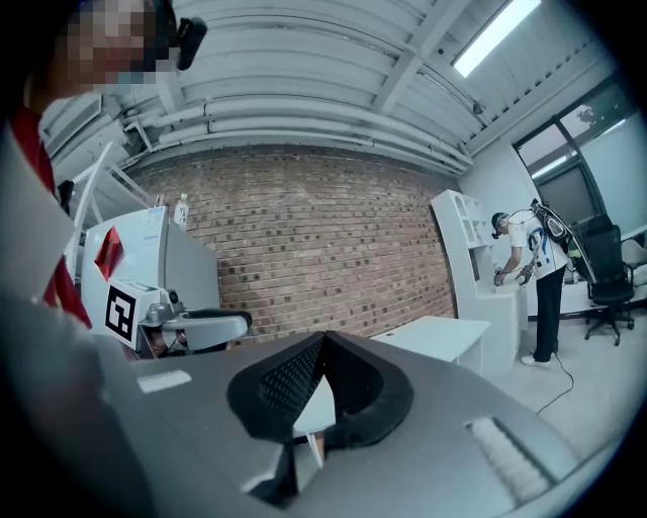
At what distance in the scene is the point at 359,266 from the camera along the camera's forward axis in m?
1.15

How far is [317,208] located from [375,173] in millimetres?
802

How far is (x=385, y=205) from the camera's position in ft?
4.45

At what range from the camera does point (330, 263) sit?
1.10 m

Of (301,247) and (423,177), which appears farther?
(423,177)

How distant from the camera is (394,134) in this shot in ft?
4.18

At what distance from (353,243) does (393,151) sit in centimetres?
123.4

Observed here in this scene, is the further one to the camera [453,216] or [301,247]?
[453,216]

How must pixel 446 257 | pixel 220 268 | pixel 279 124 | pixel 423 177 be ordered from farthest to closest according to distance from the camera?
pixel 423 177 > pixel 446 257 > pixel 279 124 > pixel 220 268

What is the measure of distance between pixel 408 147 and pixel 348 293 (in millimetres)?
1709

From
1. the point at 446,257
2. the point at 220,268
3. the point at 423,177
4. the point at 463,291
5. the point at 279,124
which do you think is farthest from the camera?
the point at 423,177

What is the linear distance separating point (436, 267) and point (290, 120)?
6.310 ft

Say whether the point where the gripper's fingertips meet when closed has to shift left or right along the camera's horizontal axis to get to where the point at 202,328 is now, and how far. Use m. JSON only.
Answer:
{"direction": "left", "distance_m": 0.128}

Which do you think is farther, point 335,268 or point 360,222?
point 360,222

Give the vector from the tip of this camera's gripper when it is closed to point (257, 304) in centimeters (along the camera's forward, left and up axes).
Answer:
(80.4, 43.5, -24.2)

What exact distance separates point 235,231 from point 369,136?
58.51 inches

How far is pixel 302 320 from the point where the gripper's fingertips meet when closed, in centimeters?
94.2

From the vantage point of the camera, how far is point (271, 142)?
3.908ft

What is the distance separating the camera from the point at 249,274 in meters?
0.94

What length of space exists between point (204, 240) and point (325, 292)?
92.8 cm

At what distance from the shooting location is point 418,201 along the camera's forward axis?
1.51m

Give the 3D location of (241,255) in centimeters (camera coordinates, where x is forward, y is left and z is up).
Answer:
(94.6, 57.0, 1.8)

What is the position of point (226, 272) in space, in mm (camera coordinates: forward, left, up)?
(899, 653, -96)

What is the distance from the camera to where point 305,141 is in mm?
1286

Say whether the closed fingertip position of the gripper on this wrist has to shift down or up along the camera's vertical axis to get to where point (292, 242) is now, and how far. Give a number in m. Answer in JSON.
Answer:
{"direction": "up", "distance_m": 0.165}

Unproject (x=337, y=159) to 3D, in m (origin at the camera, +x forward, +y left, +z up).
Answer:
(1.337, -0.108, 0.967)

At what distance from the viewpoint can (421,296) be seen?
1.25 metres
